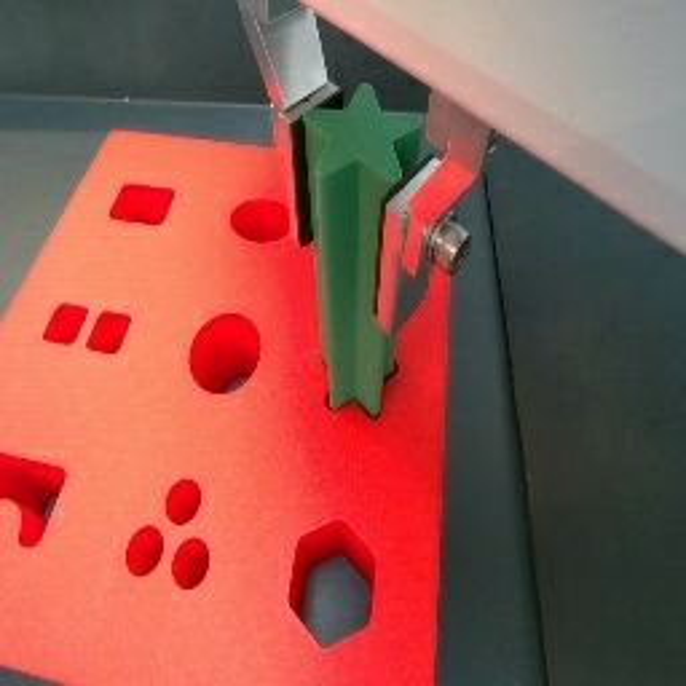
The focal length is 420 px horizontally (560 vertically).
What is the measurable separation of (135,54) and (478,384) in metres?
0.336

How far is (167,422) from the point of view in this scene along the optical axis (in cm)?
19.1

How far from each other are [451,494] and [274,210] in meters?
0.161

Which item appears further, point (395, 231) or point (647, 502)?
point (647, 502)

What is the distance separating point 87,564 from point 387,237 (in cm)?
15.3

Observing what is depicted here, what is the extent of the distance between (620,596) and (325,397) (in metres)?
0.141

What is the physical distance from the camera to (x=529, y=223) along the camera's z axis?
28.1 centimetres

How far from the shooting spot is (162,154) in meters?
0.271

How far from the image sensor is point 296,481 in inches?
6.92

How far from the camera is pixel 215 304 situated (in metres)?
0.222

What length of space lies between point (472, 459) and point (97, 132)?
0.367 m

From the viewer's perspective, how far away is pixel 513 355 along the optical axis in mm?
258

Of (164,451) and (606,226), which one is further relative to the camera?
(606,226)

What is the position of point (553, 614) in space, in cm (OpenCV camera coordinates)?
(10.3, 9.6, 19.5)

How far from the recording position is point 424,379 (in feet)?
0.652

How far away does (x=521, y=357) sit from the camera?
253 mm

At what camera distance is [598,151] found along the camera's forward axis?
6.6cm

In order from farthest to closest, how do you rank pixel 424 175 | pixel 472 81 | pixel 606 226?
1. pixel 606 226
2. pixel 424 175
3. pixel 472 81

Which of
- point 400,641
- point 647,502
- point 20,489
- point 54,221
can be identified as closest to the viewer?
point 400,641

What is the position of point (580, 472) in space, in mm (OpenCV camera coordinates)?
(121, 48, 205)

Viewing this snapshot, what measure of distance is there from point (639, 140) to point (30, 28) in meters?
0.441

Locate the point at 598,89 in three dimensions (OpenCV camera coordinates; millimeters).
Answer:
(40, -29, 63)

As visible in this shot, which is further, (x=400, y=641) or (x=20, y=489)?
(x=20, y=489)
